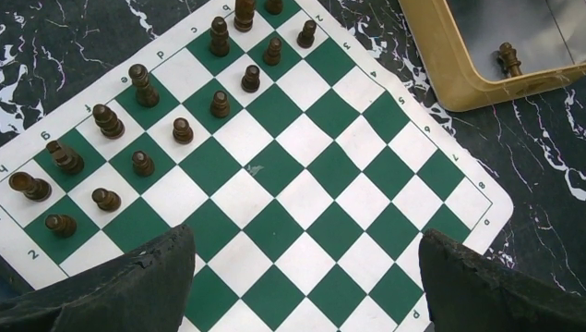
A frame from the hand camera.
From the camera, how far is the board at (334, 193)? [centimetres] Just the number.

34.0

Is the spot at (167, 2) further back in the scene than the spot at (29, 199)?

Yes

When you look at this picture and think about how far things are from the camera, which would you say is nearer, the spot at (541, 19) or the spot at (402, 301)?

spot at (402, 301)

